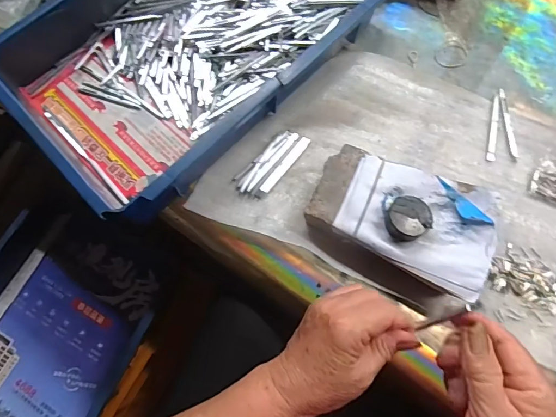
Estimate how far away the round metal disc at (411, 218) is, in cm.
37.5
